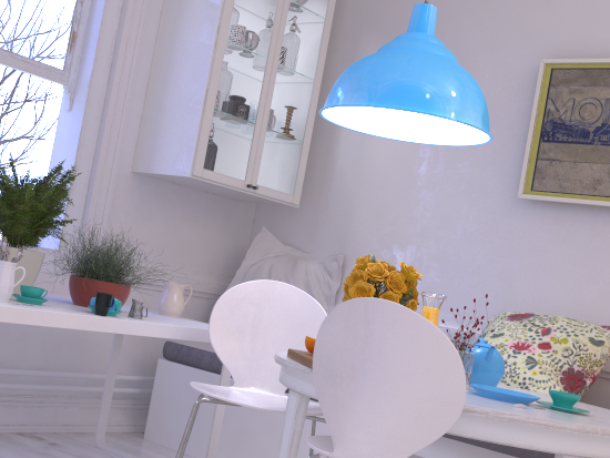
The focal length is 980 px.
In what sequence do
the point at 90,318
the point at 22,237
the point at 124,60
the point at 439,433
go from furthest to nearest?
the point at 124,60 → the point at 22,237 → the point at 90,318 → the point at 439,433

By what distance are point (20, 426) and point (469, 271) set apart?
6.98 ft

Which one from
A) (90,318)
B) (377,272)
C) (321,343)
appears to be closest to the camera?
(321,343)

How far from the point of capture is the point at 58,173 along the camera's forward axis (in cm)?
354

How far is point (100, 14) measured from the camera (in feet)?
14.6

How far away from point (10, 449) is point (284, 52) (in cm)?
227

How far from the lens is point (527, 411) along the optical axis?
251 cm

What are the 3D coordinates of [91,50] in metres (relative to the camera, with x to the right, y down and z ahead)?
(-0.98, -0.82, 4.46)

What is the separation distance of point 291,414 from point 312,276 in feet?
7.55

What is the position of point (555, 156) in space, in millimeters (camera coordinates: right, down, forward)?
(1080, -312, 4334)

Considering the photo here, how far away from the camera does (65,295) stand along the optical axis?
4.39 meters

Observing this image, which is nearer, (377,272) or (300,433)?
(300,433)

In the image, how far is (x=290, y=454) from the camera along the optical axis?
269 centimetres

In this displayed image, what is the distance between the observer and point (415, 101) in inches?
117

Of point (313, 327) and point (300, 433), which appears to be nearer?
point (300, 433)

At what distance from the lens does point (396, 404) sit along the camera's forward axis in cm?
231

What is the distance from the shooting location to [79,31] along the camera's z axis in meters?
4.47

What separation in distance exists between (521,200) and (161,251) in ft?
5.71

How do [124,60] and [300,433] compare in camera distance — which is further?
[124,60]

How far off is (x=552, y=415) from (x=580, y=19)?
2.42 m

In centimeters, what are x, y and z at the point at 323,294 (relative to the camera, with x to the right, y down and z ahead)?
(9, 33, 498)

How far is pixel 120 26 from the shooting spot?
14.8 feet

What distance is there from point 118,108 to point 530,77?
1.89 meters
